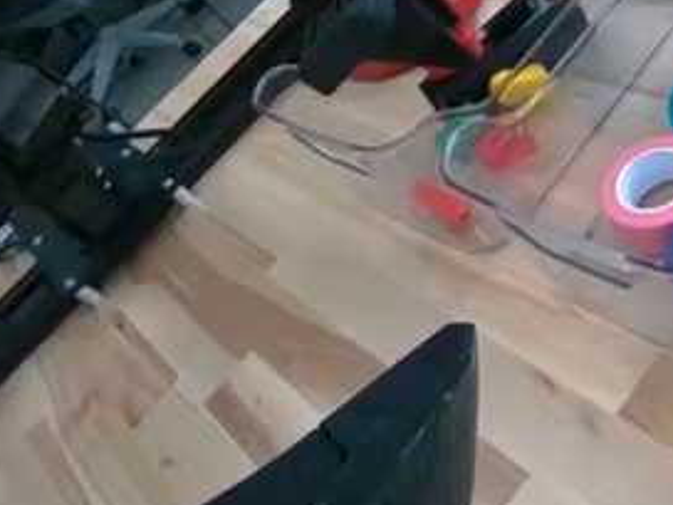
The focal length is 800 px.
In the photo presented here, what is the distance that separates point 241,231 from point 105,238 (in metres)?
0.137

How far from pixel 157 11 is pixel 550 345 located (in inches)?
144.43

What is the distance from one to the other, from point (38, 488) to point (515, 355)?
1.181 feet

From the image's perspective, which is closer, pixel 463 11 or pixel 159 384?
pixel 159 384

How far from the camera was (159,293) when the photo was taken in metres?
0.668

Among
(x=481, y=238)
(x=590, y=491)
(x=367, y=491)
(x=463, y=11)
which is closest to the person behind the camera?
(x=367, y=491)

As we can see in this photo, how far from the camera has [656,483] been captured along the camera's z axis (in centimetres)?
32.9

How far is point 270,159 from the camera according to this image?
695 mm

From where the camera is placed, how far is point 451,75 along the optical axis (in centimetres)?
54.3

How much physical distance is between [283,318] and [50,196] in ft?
0.860

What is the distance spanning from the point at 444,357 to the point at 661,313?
12.51 inches

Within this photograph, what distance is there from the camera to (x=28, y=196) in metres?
0.705

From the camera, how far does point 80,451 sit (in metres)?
0.604

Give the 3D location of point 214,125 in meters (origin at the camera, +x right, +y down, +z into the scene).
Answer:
(-0.105, -0.117, 0.767)

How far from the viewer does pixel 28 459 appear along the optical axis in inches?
25.04

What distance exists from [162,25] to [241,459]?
344.9 centimetres

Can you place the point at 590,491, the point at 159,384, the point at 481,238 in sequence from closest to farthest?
the point at 590,491
the point at 481,238
the point at 159,384

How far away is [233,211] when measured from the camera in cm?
67.9

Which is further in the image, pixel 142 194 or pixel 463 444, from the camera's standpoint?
pixel 142 194

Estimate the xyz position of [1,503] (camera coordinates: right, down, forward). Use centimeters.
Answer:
(-22.1, 17.1, 62.2)

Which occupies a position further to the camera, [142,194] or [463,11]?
[142,194]

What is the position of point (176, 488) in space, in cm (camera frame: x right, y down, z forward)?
(-9.0, 14.0, 51.9)

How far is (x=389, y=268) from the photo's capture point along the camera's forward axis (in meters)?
0.521
